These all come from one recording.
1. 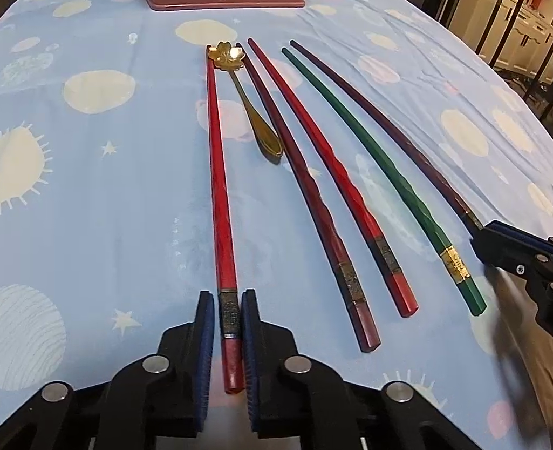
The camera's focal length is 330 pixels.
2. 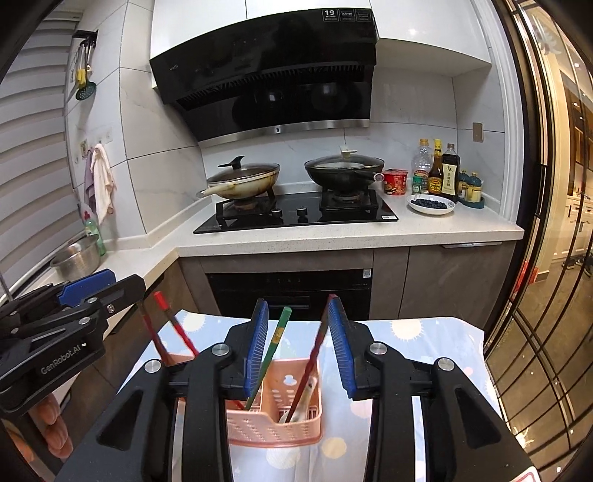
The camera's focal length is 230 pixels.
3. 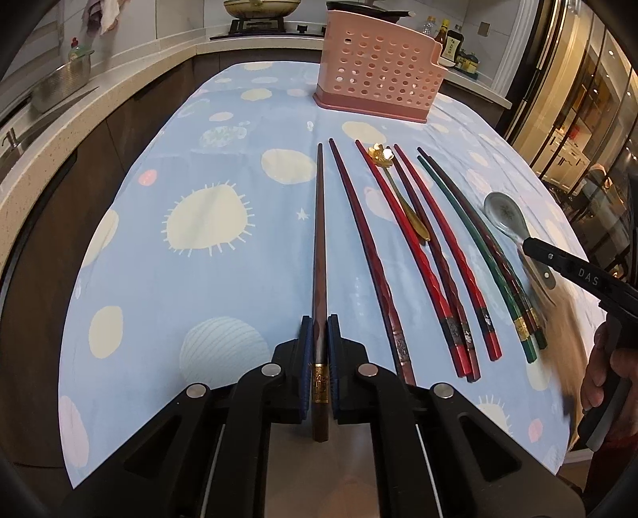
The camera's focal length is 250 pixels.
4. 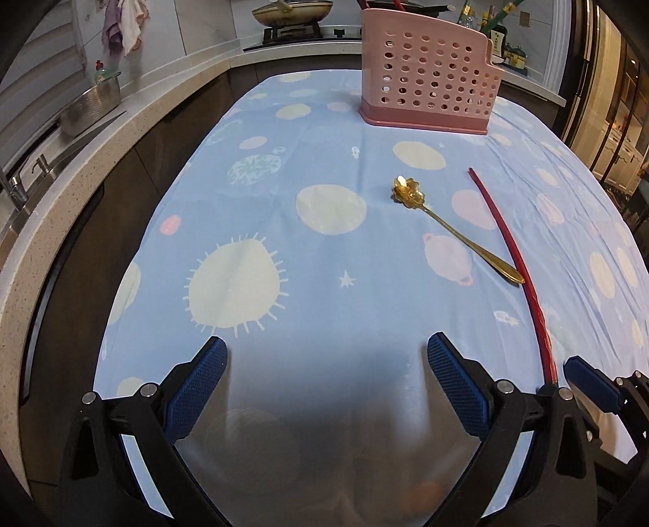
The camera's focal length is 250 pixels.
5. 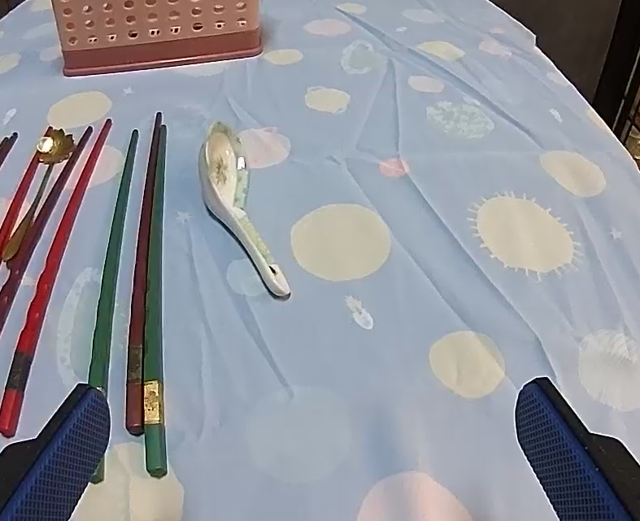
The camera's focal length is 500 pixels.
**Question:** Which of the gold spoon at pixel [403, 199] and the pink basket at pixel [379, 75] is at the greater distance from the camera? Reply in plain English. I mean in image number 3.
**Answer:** The more distant is the pink basket.

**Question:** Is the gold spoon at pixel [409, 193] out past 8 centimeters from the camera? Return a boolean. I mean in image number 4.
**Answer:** true

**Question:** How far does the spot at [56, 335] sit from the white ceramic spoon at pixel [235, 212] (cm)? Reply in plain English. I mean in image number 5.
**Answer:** That's roughly 11.2 centimeters.

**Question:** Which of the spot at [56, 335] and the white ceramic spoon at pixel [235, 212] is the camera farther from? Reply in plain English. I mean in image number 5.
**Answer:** The more distant is the white ceramic spoon at pixel [235, 212].

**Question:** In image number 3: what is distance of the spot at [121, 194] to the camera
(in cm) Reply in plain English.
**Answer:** 16.1 centimeters or so.

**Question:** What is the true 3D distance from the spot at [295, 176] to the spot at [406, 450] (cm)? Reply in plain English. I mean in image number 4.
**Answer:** Around 20.5 centimeters, point to point.

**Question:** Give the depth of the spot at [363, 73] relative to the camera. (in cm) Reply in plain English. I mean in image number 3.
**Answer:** It's about 25.0 centimeters away.

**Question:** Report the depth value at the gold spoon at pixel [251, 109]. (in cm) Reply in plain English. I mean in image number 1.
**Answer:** Roughly 19.6 centimeters.

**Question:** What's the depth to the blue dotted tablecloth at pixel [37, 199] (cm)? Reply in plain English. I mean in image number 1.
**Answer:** The blue dotted tablecloth at pixel [37, 199] sits about 13.2 centimeters away.

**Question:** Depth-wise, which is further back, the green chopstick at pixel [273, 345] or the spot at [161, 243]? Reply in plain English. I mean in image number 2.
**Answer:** It's the spot at [161, 243].

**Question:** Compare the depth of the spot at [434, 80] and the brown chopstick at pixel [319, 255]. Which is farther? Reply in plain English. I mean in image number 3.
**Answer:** It's the spot at [434, 80].

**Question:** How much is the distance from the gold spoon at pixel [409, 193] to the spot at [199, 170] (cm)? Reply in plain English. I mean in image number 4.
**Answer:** roughly 20.0 centimeters

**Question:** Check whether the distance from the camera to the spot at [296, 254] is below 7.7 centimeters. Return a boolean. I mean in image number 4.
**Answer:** false

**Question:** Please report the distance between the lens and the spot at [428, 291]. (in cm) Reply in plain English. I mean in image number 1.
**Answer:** That's 15.0 centimeters.

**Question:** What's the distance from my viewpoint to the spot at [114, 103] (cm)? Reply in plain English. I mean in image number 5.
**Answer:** Depth: 35.4 centimeters.

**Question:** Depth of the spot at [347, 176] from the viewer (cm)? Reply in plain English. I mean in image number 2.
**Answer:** It's about 77.2 centimeters away.

